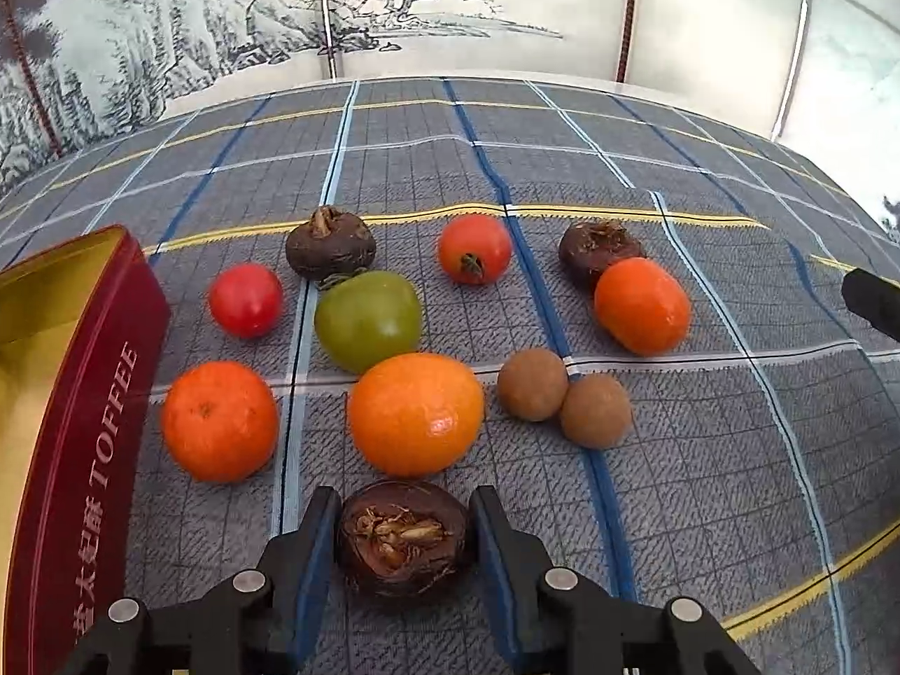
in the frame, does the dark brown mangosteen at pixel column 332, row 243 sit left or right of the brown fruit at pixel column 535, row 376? left
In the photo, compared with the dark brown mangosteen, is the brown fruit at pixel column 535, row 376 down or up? down
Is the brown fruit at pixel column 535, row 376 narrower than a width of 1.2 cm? nope
